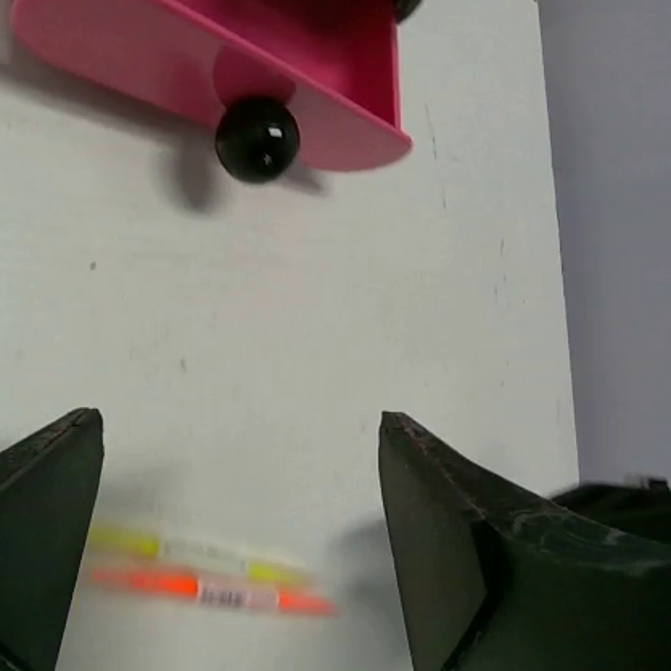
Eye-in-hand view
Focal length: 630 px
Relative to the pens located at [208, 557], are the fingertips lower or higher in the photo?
higher
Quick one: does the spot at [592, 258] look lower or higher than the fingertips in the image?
higher
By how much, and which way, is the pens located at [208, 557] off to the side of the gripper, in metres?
left by 0.014 metres
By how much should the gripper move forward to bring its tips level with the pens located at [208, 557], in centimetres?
1.1 centimetres
